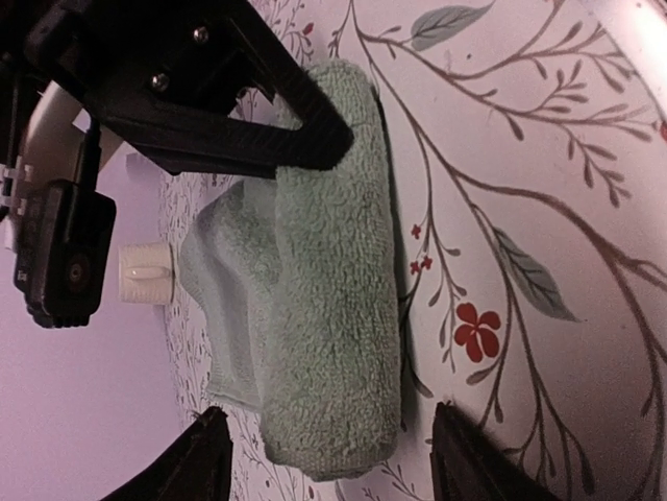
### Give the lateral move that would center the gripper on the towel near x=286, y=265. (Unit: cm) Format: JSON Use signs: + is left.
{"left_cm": 1.3}

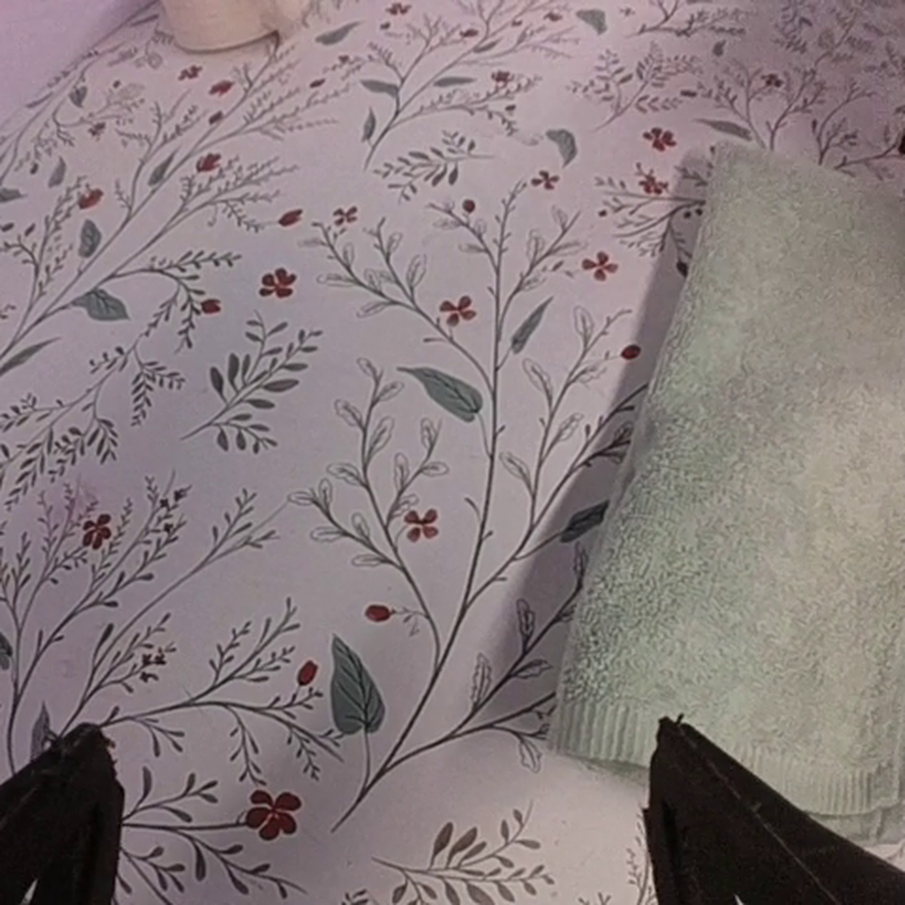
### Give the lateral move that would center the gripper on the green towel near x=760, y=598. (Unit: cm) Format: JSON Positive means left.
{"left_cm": -10.8}

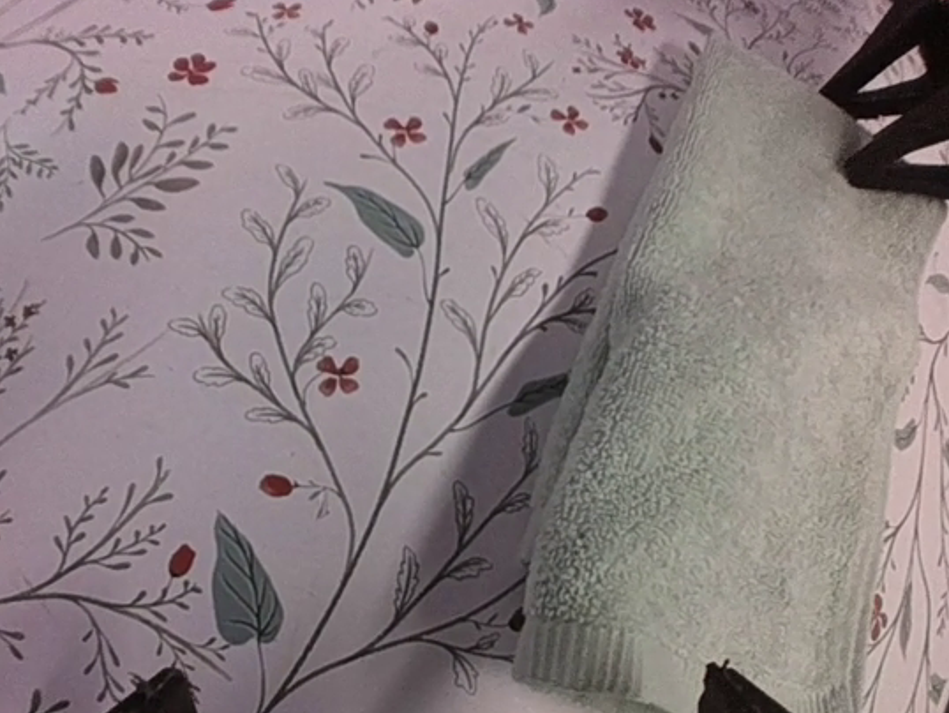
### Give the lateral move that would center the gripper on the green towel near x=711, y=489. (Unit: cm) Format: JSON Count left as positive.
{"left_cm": -6.2}

